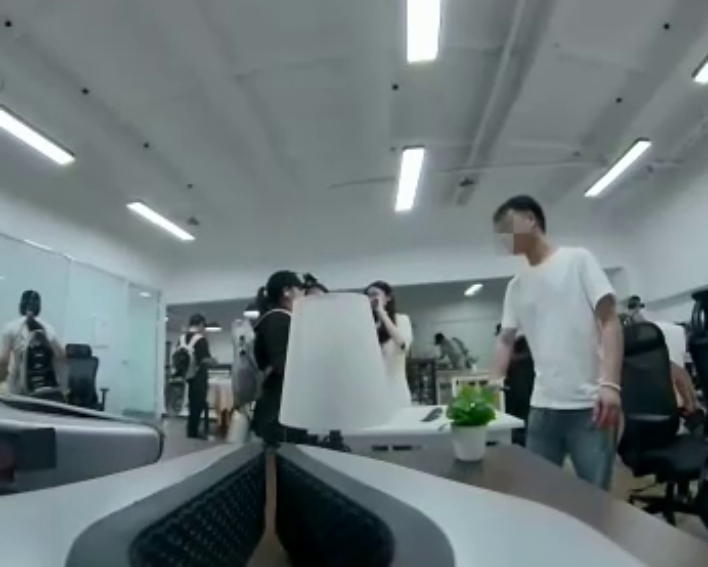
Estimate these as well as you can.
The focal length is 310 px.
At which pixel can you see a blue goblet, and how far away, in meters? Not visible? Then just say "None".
None

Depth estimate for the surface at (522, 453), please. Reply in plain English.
It's roughly 0.80 meters from the lens.

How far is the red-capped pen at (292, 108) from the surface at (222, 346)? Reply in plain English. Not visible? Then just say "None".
None

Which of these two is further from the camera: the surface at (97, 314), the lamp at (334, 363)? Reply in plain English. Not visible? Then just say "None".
It would be the surface at (97, 314).

